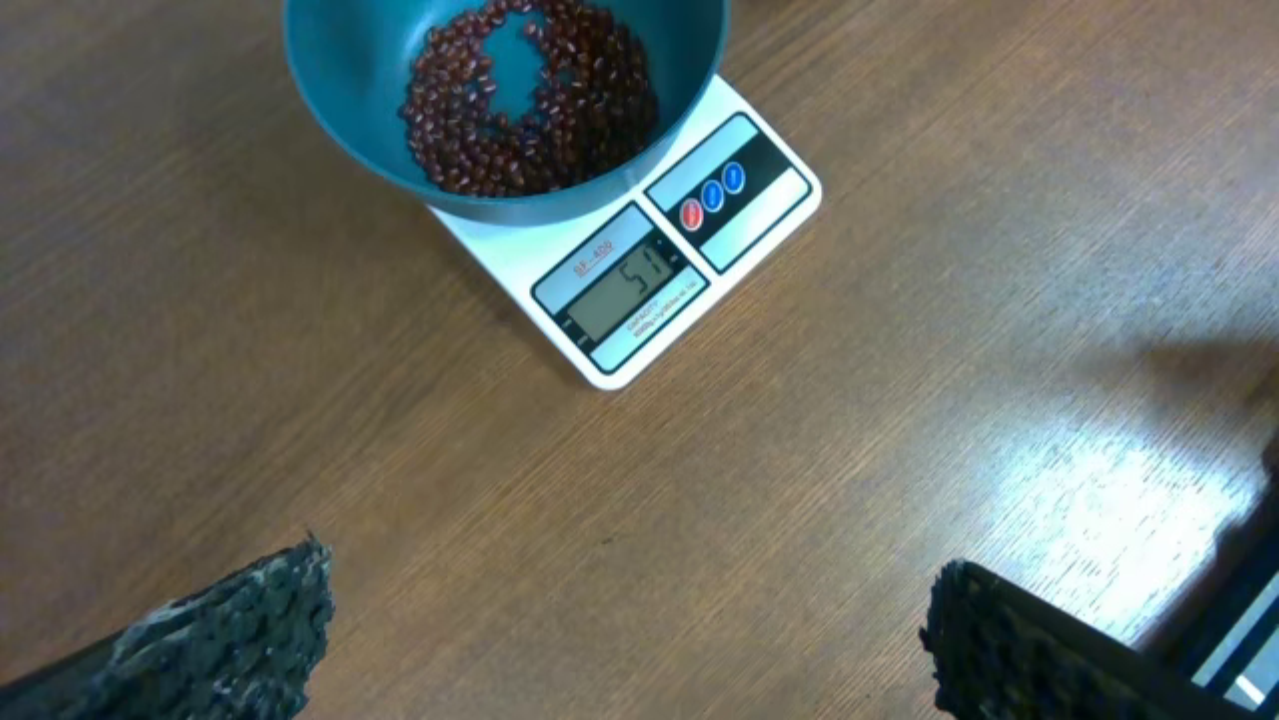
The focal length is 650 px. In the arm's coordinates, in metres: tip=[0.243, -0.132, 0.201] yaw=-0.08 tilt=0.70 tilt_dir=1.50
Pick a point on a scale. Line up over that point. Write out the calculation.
Scale: at (614, 277)
Spot straight below the gripper: (641, 544)
Offset right in the image ~ -0.014 m
Offset up in the image ~ 0.123 m
Image right, in the arm's axes = (cos(yaw), sin(yaw)) = (cos(-0.08), sin(-0.08)) = (0.997, -0.080)
Image up, in the arm's axes = (-sin(yaw), cos(yaw)) = (0.080, 0.997)
Move = offset right * image right + offset up * image up = -0.014 * (0.997, -0.080) + 0.123 * (0.080, 0.997) = (-0.004, 0.124) m
Target = tip + move = (0.243, -0.132) + (-0.004, 0.124) = (0.239, -0.008) m
Length of the move = sqrt((-0.004)**2 + 0.124**2) = 0.124 m
Lined up already (within 0.02 m)? 0.124 >= 0.02, so no
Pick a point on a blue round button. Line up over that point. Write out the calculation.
Blue round button: at (734, 173)
Spot straight below the gripper: (641, 544)
Offset right in the image ~ 0.045 m
Offset up in the image ~ 0.179 m
Image right, in the arm's axes = (cos(yaw), sin(yaw)) = (cos(-0.08), sin(-0.08)) = (0.997, -0.080)
Image up, in the arm's axes = (-sin(yaw), cos(yaw)) = (0.080, 0.997)
Move = offset right * image right + offset up * image up = 0.045 * (0.997, -0.080) + 0.179 * (0.080, 0.997) = (0.059, 0.175) m
Target = tip + move = (0.243, -0.132) + (0.059, 0.175) = (0.302, 0.043) m
Length of the move = sqrt(0.059**2 + 0.175**2) = 0.185 m
Lined up already (within 0.02 m)? 0.185 >= 0.02, so no
